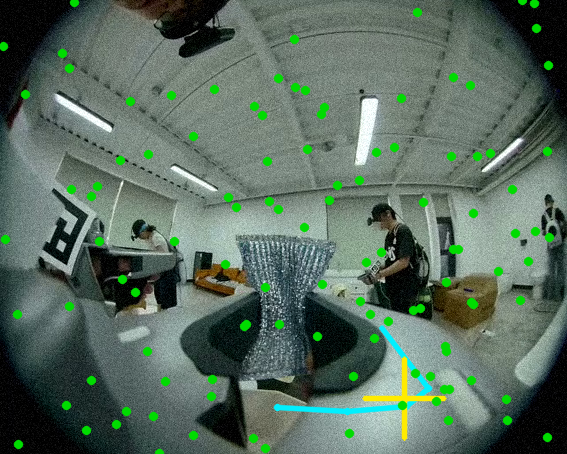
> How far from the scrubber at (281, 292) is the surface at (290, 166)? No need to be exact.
Estimated: 2.8 metres.
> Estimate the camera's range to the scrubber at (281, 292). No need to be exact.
Around 0.1 metres.
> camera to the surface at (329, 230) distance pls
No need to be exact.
Roughly 2.9 metres from the viewpoint.
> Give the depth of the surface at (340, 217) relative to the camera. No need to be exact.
Roughly 2.9 metres from the viewpoint.
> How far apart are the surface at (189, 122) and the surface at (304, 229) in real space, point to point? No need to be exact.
Roughly 2.9 metres in a straight line.
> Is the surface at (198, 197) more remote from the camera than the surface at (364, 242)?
yes
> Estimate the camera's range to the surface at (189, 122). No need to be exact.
I'd say 1.4 metres.
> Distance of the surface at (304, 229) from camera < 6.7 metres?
yes
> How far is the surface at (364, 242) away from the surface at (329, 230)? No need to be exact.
Close to 0.8 metres.
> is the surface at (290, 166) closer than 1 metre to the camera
no
